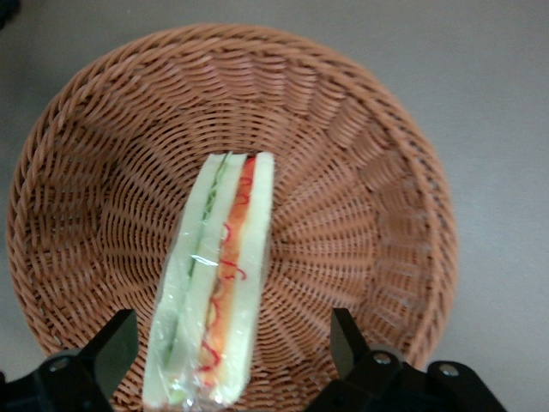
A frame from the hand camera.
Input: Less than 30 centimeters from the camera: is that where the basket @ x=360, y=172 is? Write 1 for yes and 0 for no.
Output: 1
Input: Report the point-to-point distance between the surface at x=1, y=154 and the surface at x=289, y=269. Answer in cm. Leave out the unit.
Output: 24.9
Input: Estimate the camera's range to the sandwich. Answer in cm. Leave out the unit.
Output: 16.4
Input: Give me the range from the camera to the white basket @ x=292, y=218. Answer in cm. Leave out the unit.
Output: White basket not visible
